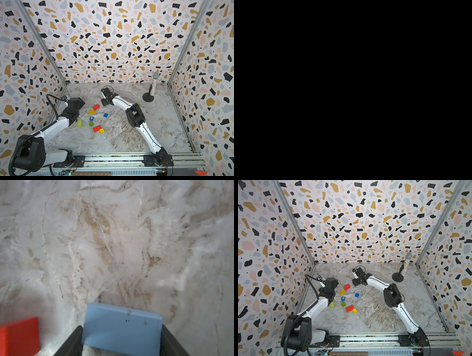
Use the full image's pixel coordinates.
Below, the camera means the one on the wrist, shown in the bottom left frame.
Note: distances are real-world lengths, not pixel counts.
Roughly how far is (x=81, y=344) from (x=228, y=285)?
5.30 inches

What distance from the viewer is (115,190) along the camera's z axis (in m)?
0.124

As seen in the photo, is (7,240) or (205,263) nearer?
(205,263)

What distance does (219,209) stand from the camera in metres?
0.109

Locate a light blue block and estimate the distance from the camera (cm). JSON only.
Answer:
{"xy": [122, 332], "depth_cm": 8.7}

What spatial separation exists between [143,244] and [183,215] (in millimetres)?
49

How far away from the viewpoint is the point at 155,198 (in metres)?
0.118

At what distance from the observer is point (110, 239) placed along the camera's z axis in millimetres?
116

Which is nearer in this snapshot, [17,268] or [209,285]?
[209,285]

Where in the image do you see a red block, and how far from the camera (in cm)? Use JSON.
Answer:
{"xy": [0, 342], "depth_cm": 8.2}

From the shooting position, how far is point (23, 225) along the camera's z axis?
128 mm

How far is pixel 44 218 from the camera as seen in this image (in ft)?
0.417

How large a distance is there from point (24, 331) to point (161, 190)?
0.585 ft

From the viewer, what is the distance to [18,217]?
13.0 centimetres

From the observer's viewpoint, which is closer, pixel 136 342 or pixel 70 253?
pixel 136 342

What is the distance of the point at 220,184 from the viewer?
113 mm

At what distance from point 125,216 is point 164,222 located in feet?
0.132

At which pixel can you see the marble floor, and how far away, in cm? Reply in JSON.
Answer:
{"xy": [119, 236], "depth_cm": 11.5}

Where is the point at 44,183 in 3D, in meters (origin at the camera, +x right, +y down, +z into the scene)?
(-0.085, -0.093, 0.134)

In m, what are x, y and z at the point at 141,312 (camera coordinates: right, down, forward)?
(0.020, 0.034, 0.091)
